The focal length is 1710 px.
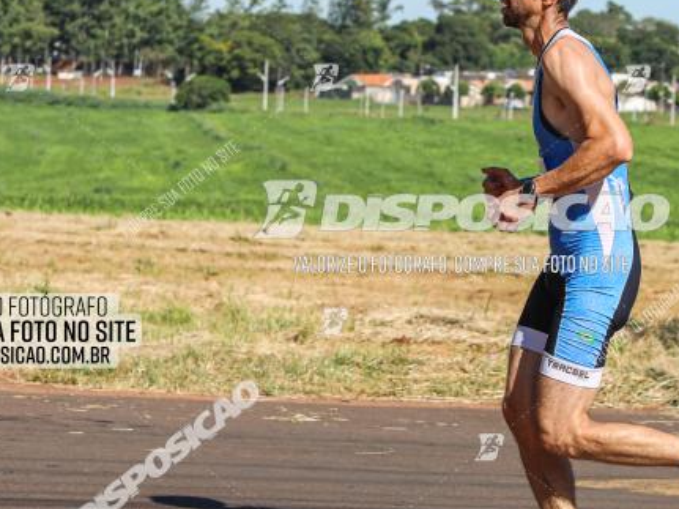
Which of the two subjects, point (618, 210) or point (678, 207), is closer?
point (618, 210)

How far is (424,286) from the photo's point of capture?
2318 cm

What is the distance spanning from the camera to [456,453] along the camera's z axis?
10.3m

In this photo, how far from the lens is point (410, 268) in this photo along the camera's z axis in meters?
25.3

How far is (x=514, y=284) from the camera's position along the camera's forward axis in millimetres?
23930

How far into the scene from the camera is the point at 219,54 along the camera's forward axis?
77823 mm

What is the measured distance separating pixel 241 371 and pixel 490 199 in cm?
754

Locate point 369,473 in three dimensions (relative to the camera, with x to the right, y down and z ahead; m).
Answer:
(0.16, 1.20, 9.39)

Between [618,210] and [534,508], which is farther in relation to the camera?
[534,508]

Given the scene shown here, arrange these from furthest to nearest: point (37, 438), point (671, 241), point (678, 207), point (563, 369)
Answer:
1. point (678, 207)
2. point (671, 241)
3. point (37, 438)
4. point (563, 369)

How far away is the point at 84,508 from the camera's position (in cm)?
799

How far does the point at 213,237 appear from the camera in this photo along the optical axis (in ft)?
100

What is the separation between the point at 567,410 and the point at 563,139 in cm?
98

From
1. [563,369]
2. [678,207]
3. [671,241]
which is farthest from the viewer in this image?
[678,207]

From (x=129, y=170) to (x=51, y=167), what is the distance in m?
2.59

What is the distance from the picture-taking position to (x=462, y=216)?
38.6 meters

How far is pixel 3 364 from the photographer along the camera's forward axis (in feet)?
44.1

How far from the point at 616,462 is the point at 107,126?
2272 inches

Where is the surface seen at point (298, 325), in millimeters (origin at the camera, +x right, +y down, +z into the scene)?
(-383, 668, 16202)

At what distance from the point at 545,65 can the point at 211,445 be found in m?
4.69

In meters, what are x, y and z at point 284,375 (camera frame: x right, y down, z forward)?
(-0.42, 0.94, 13.34)

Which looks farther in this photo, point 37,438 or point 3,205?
point 3,205

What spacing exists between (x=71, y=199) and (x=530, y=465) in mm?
35852
